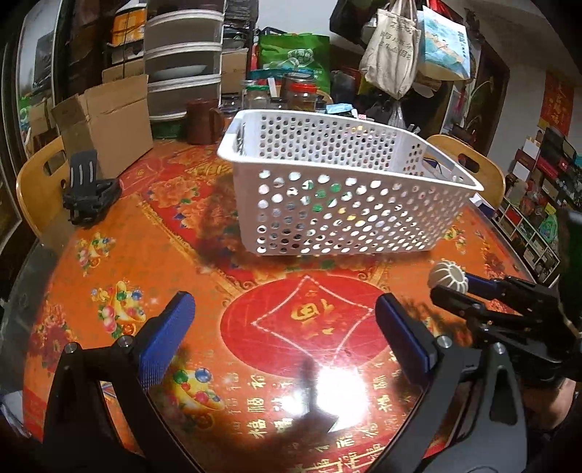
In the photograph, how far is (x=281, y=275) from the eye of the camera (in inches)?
9.31

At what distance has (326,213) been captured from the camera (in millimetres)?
199

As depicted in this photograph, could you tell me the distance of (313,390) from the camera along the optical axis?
147mm

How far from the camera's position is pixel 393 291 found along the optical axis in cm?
22.7

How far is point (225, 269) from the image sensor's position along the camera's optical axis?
0.234 metres

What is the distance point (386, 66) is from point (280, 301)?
3.177 feet

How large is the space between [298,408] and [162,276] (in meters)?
0.187

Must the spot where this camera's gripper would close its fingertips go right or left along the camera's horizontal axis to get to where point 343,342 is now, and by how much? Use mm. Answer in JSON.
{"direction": "right", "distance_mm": 54}

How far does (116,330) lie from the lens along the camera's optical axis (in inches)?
6.17

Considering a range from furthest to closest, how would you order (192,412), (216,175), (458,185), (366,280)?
(216,175) → (366,280) → (458,185) → (192,412)

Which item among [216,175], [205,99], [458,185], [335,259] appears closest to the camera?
[458,185]

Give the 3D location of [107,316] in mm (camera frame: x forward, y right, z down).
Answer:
(164, -184, 89)

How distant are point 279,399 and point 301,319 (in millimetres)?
80

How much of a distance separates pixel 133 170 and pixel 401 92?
0.973 metres

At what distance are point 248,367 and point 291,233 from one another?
0.421 ft

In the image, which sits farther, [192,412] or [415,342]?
[192,412]

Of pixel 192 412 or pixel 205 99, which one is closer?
pixel 192 412

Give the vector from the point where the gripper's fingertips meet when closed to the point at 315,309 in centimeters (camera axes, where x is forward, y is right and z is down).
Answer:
(7.7, 3.0, 4.3)

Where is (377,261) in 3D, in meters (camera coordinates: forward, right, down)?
(0.261, 0.115, 0.039)

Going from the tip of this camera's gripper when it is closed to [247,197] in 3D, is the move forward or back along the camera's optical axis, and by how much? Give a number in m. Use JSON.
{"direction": "forward", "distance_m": 0.053}

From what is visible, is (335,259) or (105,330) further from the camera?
(335,259)

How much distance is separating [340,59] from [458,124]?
1438 mm

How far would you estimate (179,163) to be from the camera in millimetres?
416

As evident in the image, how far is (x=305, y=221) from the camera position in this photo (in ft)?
0.662

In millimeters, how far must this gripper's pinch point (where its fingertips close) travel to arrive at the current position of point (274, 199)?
80

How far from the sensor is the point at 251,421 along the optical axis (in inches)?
4.83

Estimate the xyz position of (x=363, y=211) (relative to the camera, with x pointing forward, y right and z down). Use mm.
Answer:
(199, 73, -18)
